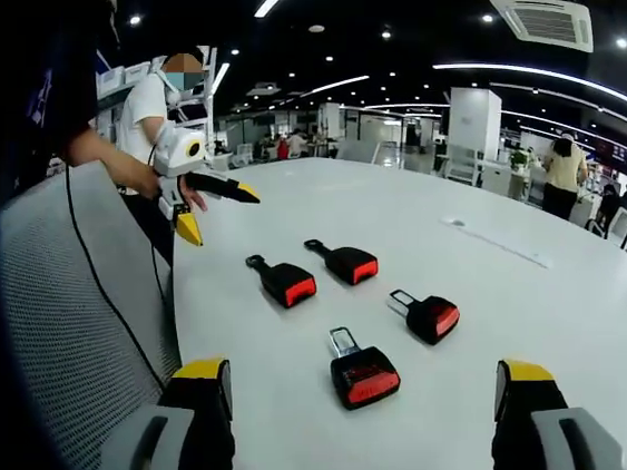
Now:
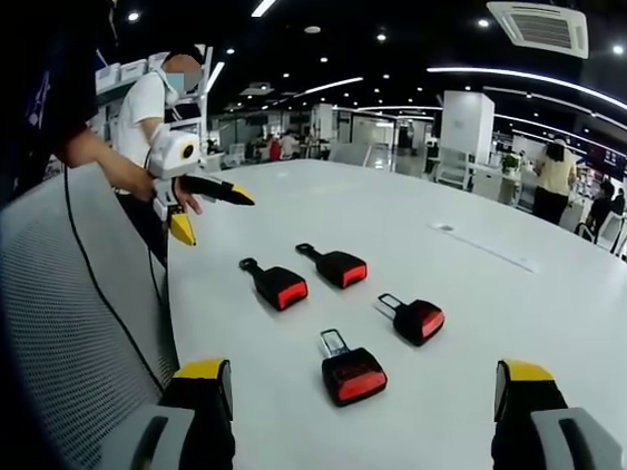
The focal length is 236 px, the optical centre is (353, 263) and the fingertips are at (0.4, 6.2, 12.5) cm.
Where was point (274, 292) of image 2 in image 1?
[281, 289]
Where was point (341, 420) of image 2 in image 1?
[351, 423]
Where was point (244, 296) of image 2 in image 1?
[251, 294]
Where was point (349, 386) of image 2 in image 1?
[360, 387]
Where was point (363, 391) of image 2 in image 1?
[375, 393]
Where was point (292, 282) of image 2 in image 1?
[300, 278]
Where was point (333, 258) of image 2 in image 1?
[343, 254]
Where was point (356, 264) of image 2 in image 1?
[367, 260]
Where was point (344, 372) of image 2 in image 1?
[355, 373]
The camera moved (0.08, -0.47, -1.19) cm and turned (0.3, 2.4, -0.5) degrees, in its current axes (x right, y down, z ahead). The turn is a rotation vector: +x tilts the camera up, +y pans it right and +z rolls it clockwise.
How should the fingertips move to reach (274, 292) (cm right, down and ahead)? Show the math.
Match in image 1: (281, 289)
Lens distortion: small
Corrected for the turn = (281, 289) rotated by (-0.3, -2.4, 0.5) degrees = (270, 290)
Shift in x = 270 − 274 = -4 px, too small to triangulate
Depth by eye ≈ 29.0 cm
Right of the camera ≈ -10.1 cm
Down from the camera ≈ 3.7 cm
Offset = (right, down, depth) − fingertips = (-10.1, 3.7, 29.0) − (0.4, 6.2, 12.5) = (-10.5, -2.5, 16.5) cm
Between the fingers? no
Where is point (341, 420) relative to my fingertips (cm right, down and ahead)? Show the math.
Match in image 1: (351, 423)
Lens distortion: too large to triangulate
Depth by eye ≈ 17.8 cm
Right of the camera ≈ -1.1 cm
Down from the camera ≈ 14.1 cm
Offset = (right, down, depth) − fingertips = (-1.1, 14.1, 17.8) − (0.4, 6.2, 12.5) = (-1.5, 7.9, 5.3) cm
Between the fingers? no
